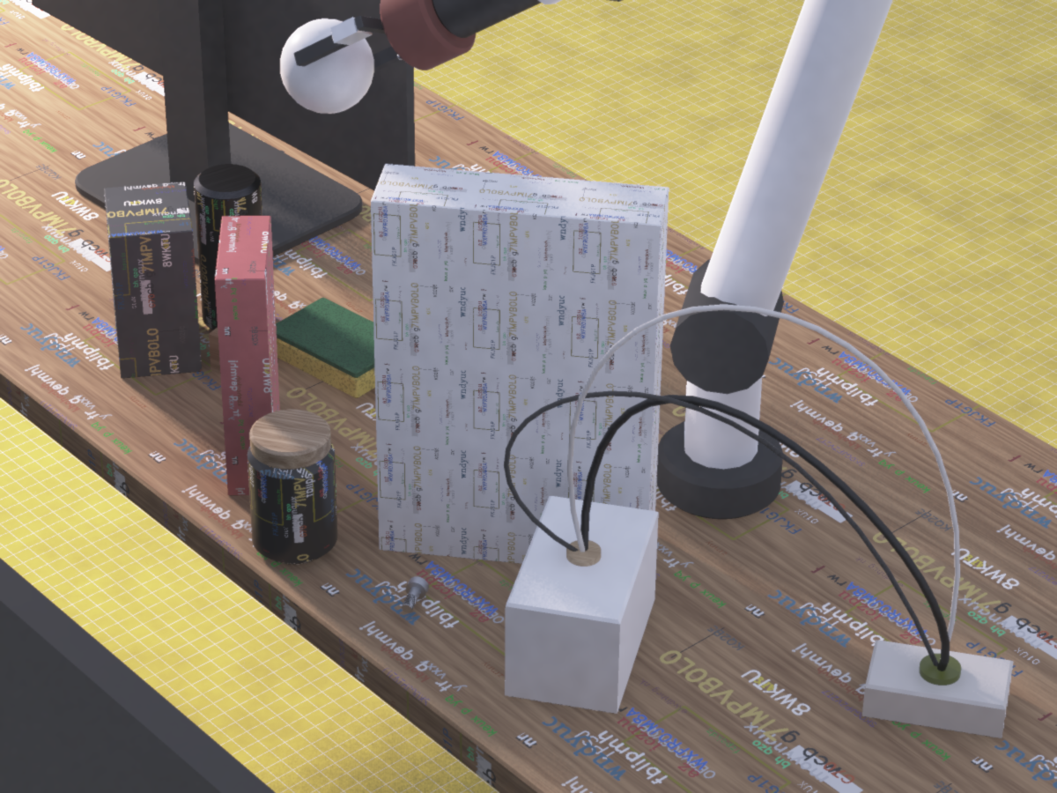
The camera sees the box located at [245, 337] at a depth of 2.10 meters.
When the point at [949, 384] and the point at [114, 57] are compared by camera distance, the farther is the point at [949, 384].
The straight-line distance between the monitor located at [247, 83] and the sponge located at [329, 345] is 0.27 meters.
The camera sees the monitor located at [247, 83] at a depth of 2.43 meters.
